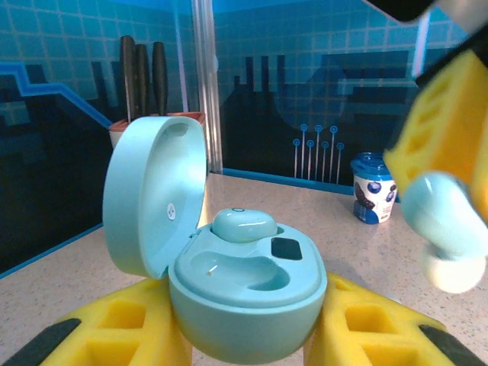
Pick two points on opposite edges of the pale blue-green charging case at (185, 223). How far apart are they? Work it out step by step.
Real span ≈ 5.7 cm
Edges: (114, 149), (302, 345)
Span in pixels = √((302 - 114)² + (345 - 149)²) = 272 px
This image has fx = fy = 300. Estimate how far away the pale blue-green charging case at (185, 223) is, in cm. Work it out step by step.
Depth = focal length × real span / span in pixels = 300 × 5.7 / 272 = 6.3 cm
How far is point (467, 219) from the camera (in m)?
0.057
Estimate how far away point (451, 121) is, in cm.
8.1
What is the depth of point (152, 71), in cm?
45.4
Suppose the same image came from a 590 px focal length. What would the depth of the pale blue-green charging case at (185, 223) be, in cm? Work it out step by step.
Depth = focal length × real span / span in pixels = 590 × 5.7 / 272 = 12.4 cm
